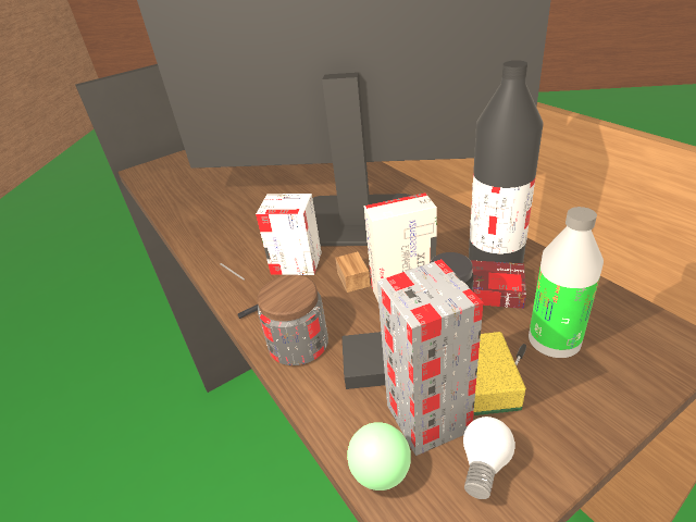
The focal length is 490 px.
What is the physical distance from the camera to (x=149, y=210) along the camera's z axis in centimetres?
106.7

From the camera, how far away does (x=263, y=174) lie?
3.774 feet

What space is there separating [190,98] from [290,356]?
1.578 feet

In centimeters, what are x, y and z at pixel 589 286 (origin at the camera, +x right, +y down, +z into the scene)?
(27.9, 3.0, 56.9)

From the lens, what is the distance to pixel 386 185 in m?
1.050

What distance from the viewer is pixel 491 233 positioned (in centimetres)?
74.4

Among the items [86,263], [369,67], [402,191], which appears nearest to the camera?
[369,67]

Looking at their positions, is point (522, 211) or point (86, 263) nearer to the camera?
point (522, 211)

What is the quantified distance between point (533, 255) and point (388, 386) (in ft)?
1.272

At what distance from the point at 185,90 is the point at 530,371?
2.271 ft

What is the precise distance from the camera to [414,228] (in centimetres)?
68.8

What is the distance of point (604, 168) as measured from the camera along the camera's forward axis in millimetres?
855

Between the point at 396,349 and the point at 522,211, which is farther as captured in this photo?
the point at 522,211

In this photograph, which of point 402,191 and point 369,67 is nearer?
point 369,67

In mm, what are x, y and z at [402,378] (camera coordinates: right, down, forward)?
(56, 121, 504)

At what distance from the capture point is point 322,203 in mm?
995

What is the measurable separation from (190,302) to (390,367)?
115.1cm

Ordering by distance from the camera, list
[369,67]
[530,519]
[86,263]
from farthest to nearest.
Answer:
[86,263]
[369,67]
[530,519]

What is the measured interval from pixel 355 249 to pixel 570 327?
15.32 inches

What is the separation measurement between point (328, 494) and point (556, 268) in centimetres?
112.7

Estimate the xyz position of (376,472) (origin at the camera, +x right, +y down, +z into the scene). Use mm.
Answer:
(28, 209, 486)

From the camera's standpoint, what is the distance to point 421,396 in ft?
1.610

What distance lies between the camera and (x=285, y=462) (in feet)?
4.983
